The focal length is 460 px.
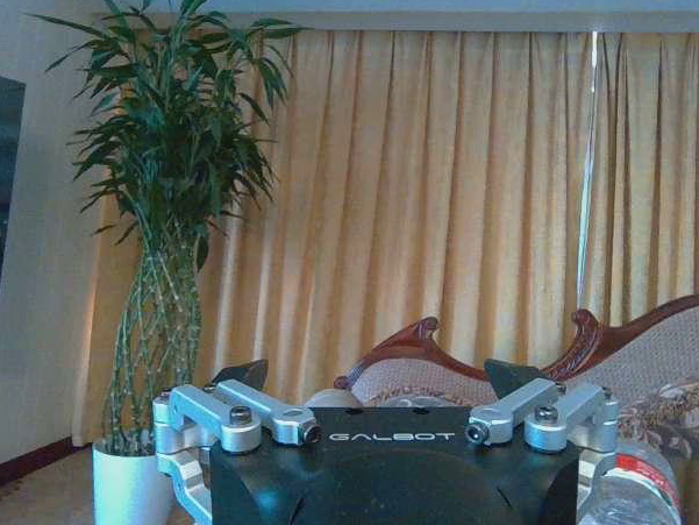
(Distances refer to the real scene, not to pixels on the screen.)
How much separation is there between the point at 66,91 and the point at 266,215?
1114 millimetres

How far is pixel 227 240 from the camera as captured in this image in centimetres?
242.0

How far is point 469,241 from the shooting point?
224.2 centimetres

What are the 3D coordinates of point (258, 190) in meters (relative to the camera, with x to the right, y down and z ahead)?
(-0.477, -0.381, 2.422)

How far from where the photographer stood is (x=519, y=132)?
2256 mm

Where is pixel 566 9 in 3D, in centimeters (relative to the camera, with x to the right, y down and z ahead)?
(98.0, -113.8, 203.2)

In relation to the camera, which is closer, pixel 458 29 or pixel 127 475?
pixel 127 475

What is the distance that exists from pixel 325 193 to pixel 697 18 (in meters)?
1.900

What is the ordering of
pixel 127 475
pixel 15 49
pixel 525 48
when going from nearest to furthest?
pixel 127 475 → pixel 15 49 → pixel 525 48

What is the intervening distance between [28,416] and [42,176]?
112.2 cm

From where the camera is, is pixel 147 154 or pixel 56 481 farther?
pixel 56 481

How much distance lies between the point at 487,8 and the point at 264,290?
1.706 metres

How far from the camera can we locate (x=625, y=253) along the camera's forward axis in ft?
7.076

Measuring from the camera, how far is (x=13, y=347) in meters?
2.042

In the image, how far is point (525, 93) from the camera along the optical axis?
7.445 ft

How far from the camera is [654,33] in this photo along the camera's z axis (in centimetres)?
221.0

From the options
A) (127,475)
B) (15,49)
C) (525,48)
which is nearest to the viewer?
(127,475)

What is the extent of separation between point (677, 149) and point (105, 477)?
2824mm

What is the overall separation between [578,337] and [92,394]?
240.9cm

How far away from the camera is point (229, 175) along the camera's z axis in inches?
74.27

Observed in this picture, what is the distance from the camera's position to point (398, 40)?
2384 millimetres

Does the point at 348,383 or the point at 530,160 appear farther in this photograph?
the point at 530,160

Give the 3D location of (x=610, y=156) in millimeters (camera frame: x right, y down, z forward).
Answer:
(1262, -513, 2186)
